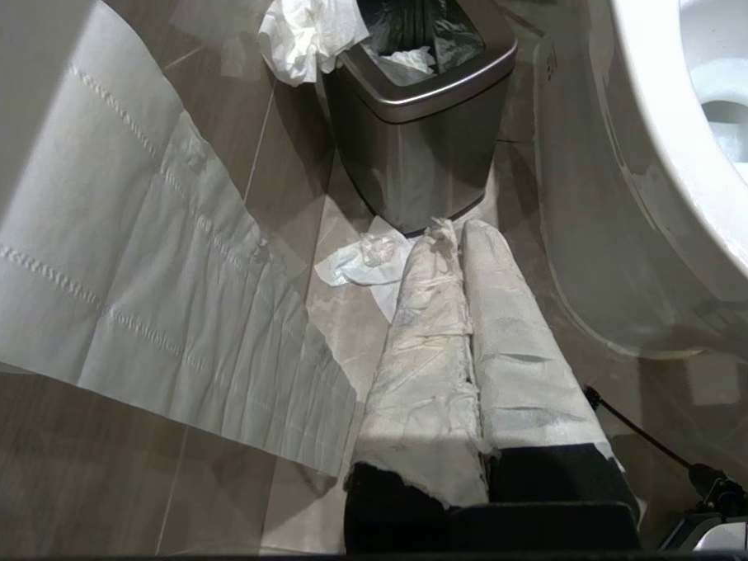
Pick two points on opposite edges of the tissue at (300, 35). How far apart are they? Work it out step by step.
Physical span ≈ 10.6 cm
Opposite edges: (259, 49), (361, 16)
Span in pixels = √((361 − 259)² + (49 − 16)²) = 107 px
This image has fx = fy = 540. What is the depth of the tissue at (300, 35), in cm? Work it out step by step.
Distance = focal length × physical span / span in pixels = 540 × 10.6 / 107 = 53.5 cm
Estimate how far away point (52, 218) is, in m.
0.14
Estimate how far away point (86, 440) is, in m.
0.32
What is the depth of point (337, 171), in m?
0.87
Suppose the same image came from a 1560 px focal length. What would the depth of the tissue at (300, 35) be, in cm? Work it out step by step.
Distance = focal length × physical span / span in pixels = 1560 × 10.6 / 107 = 154.5 cm
